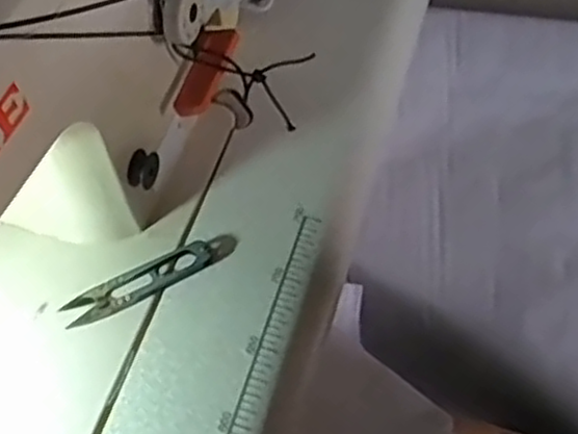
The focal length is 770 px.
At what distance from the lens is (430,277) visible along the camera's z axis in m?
0.741

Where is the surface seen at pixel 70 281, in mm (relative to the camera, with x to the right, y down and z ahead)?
(-146, 43, 508)

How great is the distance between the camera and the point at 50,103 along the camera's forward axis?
0.379 meters

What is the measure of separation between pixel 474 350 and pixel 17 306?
1.414 feet

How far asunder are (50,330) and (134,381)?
70 mm

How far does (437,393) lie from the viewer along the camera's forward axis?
0.782 metres

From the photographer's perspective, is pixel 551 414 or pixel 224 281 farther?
pixel 551 414

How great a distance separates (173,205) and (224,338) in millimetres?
111

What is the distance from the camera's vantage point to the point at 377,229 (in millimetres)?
751

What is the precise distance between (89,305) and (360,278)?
31.5 cm

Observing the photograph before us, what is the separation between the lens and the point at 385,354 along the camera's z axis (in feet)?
2.560

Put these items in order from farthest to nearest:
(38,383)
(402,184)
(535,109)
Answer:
(535,109) > (402,184) > (38,383)

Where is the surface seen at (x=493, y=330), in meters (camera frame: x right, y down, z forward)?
(0.190, 0.106, 0.730)

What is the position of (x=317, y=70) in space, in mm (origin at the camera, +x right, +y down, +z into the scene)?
(25, -130, 684)

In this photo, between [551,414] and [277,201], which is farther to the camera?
[551,414]

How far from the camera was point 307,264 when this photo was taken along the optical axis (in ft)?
1.698

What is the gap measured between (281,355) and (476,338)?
0.310 meters

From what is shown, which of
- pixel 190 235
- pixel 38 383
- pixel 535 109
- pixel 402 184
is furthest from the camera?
pixel 535 109

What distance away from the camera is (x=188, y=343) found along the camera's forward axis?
0.484m

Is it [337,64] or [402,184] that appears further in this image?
[402,184]

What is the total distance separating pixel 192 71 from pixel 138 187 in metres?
0.086

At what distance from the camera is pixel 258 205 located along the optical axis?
1.805 ft

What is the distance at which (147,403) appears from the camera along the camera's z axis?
1.519 ft
